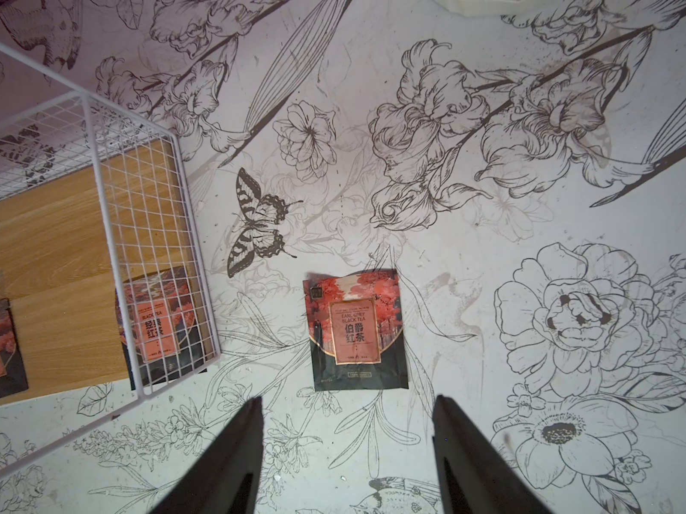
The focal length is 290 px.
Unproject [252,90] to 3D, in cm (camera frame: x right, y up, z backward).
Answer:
(-8.0, 13.9, -25.7)

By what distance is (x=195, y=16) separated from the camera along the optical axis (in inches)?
10.48

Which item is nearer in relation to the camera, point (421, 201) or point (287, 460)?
point (421, 201)

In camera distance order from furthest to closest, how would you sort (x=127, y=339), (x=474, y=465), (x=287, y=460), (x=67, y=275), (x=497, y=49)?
(x=67, y=275) > (x=287, y=460) > (x=497, y=49) > (x=127, y=339) > (x=474, y=465)

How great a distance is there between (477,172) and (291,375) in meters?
0.221

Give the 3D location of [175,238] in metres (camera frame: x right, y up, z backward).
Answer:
(-0.150, 0.015, -0.262)

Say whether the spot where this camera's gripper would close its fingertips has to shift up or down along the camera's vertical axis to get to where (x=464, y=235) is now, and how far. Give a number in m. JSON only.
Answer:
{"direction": "up", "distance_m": 0.065}

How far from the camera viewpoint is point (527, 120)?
8.38 inches

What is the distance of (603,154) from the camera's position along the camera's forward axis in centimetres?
20.3

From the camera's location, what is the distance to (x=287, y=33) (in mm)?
249

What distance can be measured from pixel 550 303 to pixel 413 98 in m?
0.181

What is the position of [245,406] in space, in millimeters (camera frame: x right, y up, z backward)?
(-30, -43, -90)

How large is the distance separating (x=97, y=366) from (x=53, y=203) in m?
0.155

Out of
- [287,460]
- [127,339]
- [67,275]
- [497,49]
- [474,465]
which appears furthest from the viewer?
[67,275]

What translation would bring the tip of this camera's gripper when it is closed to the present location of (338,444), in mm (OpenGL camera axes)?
(-6, -100, -153)

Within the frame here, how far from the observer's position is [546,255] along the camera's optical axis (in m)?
0.213

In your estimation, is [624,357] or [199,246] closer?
[624,357]

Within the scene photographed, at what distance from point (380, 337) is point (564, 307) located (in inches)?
5.45

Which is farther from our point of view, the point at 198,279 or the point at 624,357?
the point at 198,279

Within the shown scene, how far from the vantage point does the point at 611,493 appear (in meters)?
0.209

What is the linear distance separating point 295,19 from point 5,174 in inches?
13.62

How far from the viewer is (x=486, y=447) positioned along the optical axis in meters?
0.071

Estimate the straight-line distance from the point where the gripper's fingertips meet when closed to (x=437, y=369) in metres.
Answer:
0.157

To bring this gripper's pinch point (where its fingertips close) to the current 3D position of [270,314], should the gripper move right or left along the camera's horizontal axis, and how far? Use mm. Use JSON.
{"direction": "left", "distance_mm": 66}

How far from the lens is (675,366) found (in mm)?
198

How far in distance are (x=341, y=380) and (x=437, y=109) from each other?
0.220 m

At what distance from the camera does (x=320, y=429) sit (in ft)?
0.826
